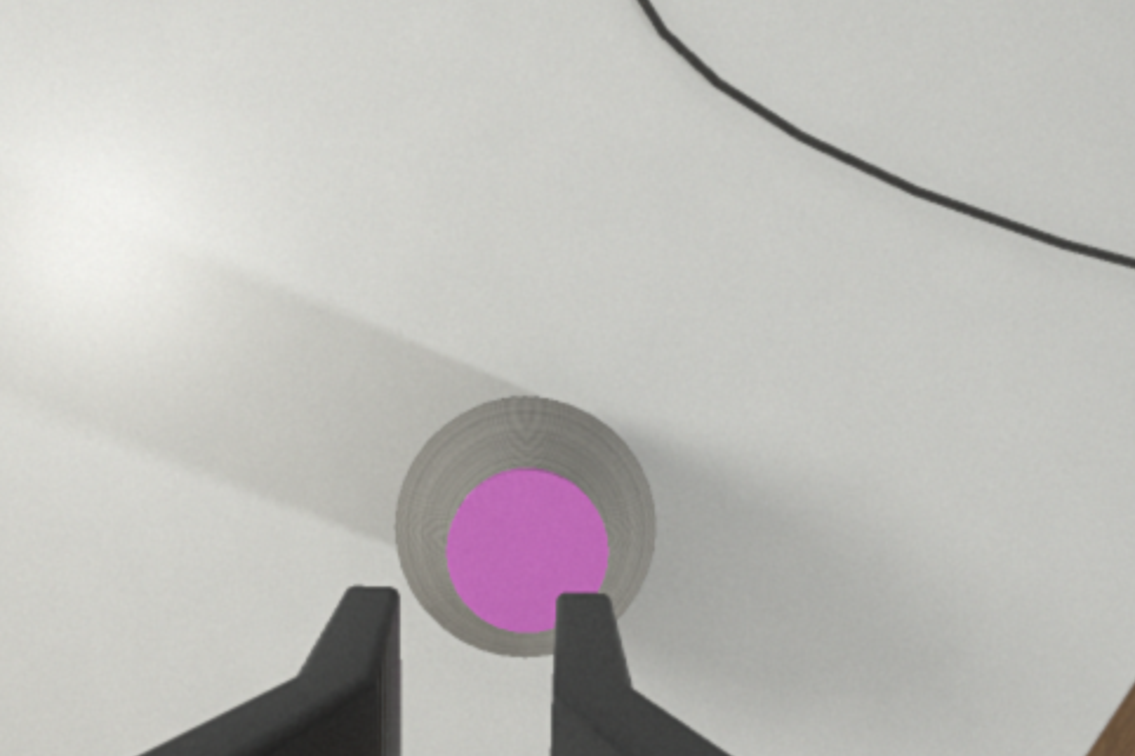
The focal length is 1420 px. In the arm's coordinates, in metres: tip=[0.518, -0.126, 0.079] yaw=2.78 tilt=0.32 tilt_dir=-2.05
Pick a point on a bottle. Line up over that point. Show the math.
Bottle: at (521, 521)
Where the gripper would land: (492, 574)
Error right in the image ~ 0.005 m
Error up in the image ~ 0.010 m
Image right, in the arm's axes = (cos(yaw), sin(yaw)) = (cos(2.78), sin(2.78)) = (-0.935, 0.354)
Image up, in the arm's axes = (-sin(yaw), cos(yaw)) = (-0.354, -0.935)
Move = error right * image right + error up * image up = 0.005 * (-0.935, 0.354) + 0.010 * (-0.354, -0.935) = (-0.008, -0.008) m
Target = tip + move = (0.518, -0.126) + (-0.008, -0.008) = (0.510, -0.134) m
Distance to move = sqrt((-0.008)**2 + (-0.008)**2) = 0.011 m
Lined up before the move (within 0.02 m)? 0.011 < 0.02, so yes
